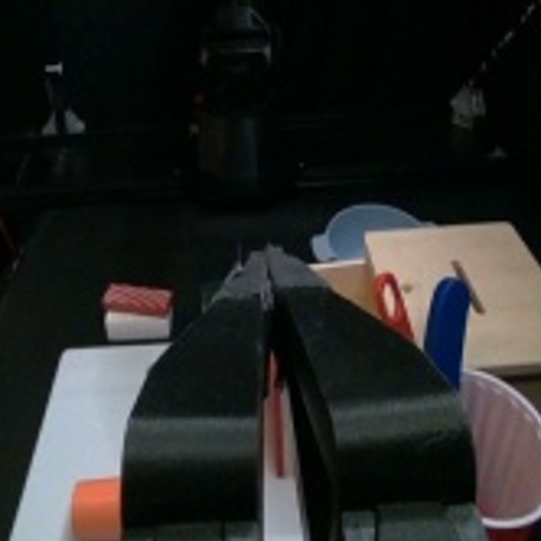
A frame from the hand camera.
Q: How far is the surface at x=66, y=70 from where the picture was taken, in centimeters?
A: 83.7 centimeters
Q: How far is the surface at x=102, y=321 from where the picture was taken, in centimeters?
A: 58.9 centimeters
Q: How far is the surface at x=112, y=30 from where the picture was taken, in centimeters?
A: 81.9 centimeters
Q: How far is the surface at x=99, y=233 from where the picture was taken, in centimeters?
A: 70.9 centimeters
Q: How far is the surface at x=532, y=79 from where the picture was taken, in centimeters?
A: 76.4 centimeters
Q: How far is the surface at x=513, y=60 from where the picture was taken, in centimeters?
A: 80.2 centimeters
